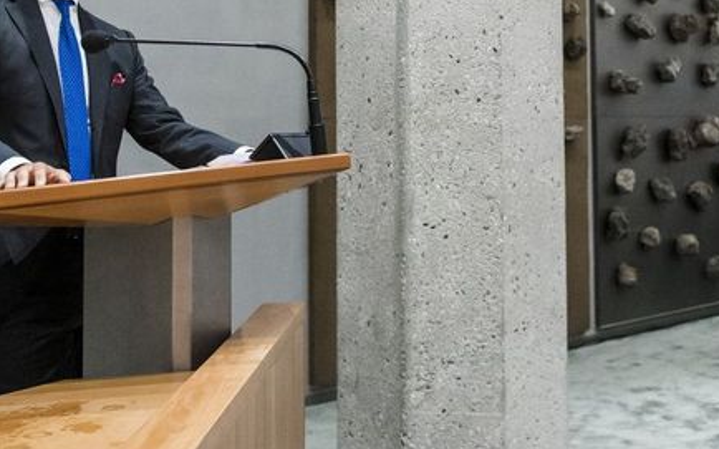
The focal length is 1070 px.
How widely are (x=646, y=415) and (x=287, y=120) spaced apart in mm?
1822

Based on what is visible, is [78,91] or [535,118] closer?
[78,91]

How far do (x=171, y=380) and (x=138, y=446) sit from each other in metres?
0.58

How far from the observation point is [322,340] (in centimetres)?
453

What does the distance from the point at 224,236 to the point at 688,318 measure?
484 cm

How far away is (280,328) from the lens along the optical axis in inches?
72.1

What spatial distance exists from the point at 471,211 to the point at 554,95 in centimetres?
43

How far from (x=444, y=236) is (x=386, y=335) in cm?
31

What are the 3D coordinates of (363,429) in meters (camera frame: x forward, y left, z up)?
(2.98, -0.02, -0.55)

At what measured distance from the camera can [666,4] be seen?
236 inches

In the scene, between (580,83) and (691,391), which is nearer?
(691,391)

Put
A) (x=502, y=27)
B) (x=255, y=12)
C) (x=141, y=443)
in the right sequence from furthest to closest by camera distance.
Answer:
(x=255, y=12) → (x=502, y=27) → (x=141, y=443)

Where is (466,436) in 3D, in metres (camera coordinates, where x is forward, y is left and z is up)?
(2.87, -0.29, -0.55)

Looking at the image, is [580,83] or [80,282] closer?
[80,282]

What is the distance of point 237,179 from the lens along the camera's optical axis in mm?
1385

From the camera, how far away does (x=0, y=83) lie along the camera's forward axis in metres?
2.07

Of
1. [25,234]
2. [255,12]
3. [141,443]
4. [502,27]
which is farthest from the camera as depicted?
[255,12]

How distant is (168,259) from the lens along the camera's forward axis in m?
1.63

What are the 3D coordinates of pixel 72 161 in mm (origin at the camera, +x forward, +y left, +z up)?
(2117, 552, 125)

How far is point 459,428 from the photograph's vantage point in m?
2.87

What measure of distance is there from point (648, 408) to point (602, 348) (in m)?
1.34

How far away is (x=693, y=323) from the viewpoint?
20.1 ft

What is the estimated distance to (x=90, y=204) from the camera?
1.30 metres
